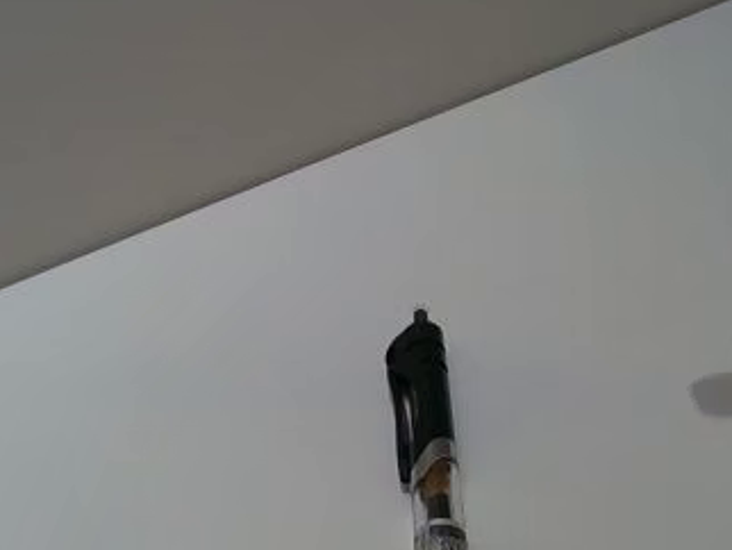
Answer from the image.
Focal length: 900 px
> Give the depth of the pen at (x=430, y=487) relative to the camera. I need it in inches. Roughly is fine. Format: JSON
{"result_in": 8}
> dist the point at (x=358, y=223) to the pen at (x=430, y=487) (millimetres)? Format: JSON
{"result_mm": 134}
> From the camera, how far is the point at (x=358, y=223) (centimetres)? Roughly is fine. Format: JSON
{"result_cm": 31}
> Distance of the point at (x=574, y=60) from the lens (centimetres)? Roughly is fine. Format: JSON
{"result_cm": 39}
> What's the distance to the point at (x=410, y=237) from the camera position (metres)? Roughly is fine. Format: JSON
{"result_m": 0.30}
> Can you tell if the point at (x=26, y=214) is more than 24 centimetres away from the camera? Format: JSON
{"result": true}
